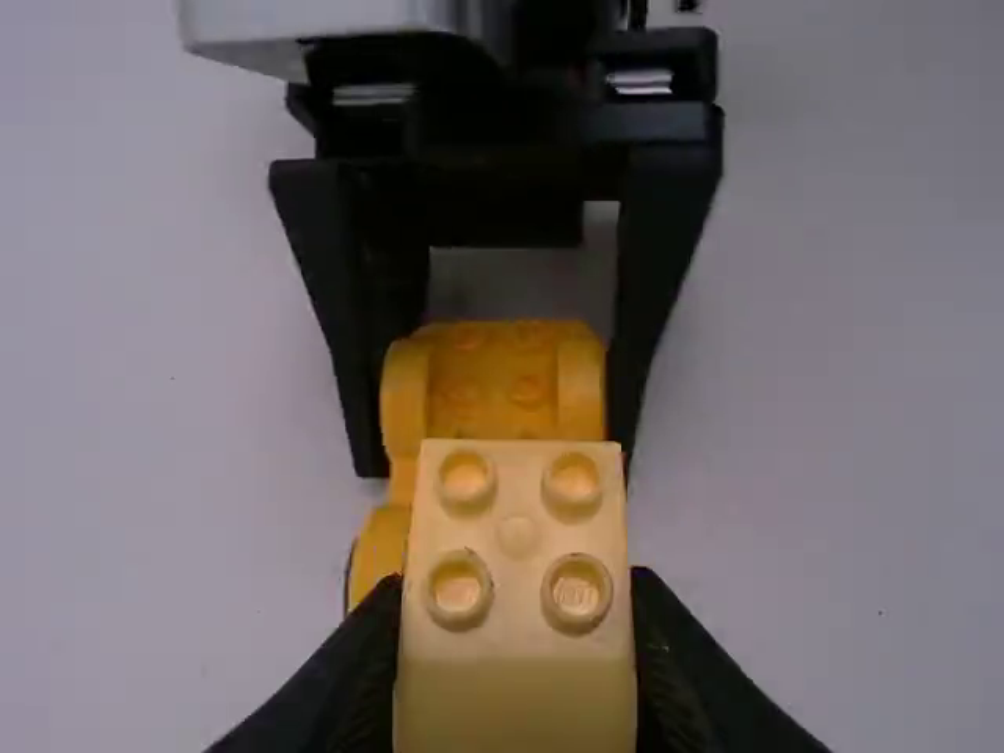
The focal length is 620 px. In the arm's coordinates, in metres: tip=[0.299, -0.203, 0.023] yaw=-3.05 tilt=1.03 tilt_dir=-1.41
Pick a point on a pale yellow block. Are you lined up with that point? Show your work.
Pale yellow block: pixel (516, 676)
Where the gripper would land, going straight down: (518, 604)
Offset right in the picture ≈ 0.001 m
Offset up in the picture ≈ -0.011 m
Picture right, in the arm's axes = (cos(yaw), sin(yaw)) = (cos(-3.05), sin(-3.05)) = (-0.996, -0.091)
Picture up, in the arm's axes = (-sin(yaw), cos(yaw)) = (0.091, -0.996)
Move = offset right * picture right + offset up * picture up = 0.001 * (-0.996, -0.091) + (-0.011) * (0.091, -0.996) = (-0.002, 0.011) m
Target = tip + move = (0.299, -0.203) + (-0.002, 0.011) = (0.297, -0.192) m
Distance to move = sqrt((-0.002)^2 + 0.011^2) = 0.011 m
Lined up (within 0.02 m)? 0.011 < 0.02, so yes
